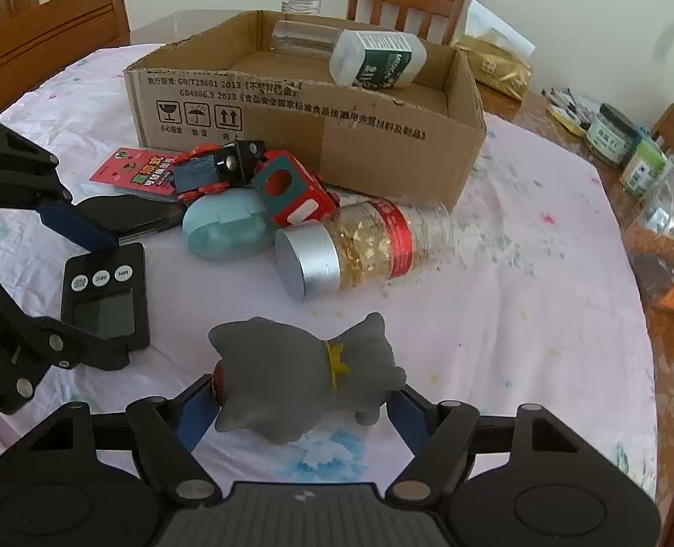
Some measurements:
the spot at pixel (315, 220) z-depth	182 mm.
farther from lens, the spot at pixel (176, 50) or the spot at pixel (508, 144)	The spot at pixel (508, 144).
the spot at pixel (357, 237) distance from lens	176 mm.
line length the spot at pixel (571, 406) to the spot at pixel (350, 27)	424 mm.
